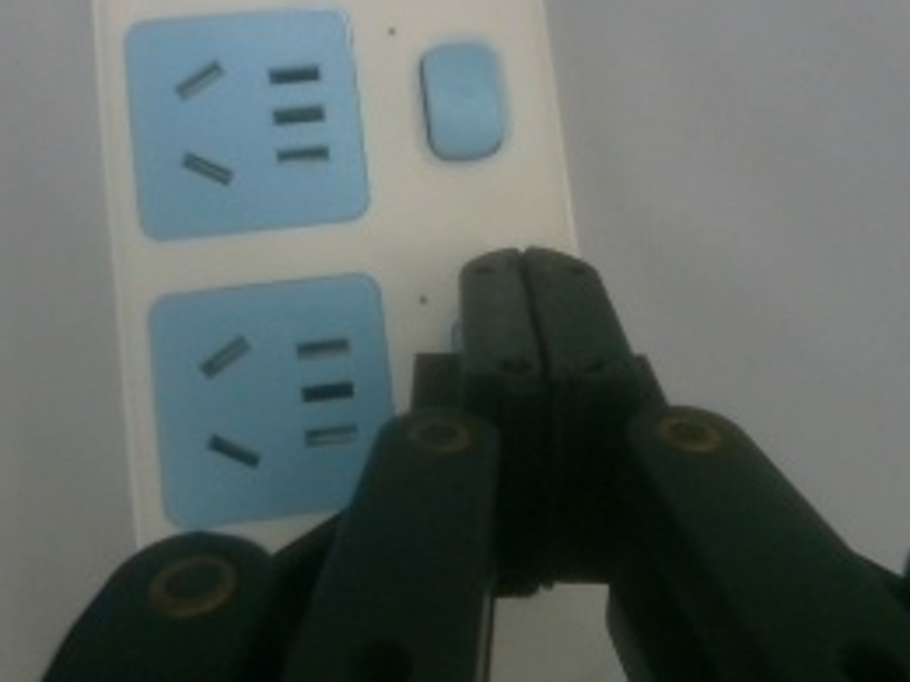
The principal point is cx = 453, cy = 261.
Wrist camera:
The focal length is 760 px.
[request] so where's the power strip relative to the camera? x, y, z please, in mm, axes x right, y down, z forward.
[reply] [-19, -25, 117]
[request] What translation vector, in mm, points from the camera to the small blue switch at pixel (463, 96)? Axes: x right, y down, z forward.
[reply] [2, -26, 118]
